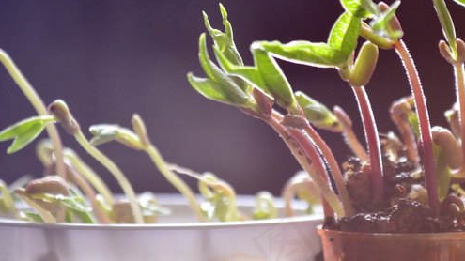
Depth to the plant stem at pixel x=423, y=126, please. about 0.259 m
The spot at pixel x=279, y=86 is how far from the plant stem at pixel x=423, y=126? about 0.043 m
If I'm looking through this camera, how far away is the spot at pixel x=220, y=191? about 0.341 m
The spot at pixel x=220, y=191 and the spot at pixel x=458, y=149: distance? about 0.105 m
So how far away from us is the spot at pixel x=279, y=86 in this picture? about 0.245 m
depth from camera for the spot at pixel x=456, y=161 about 0.265 m
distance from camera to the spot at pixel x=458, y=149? about 0.265 m
